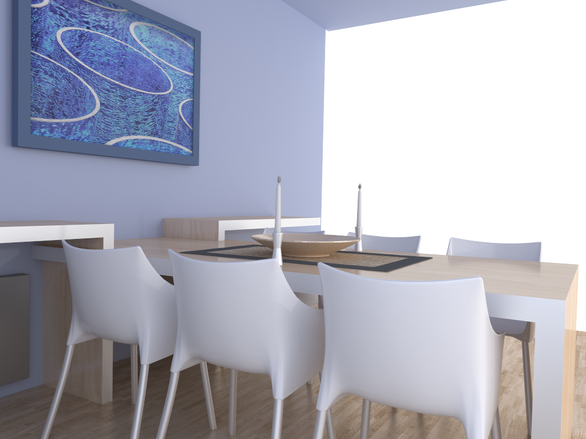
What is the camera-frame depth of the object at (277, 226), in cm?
192.2
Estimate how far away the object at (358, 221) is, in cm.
257.3
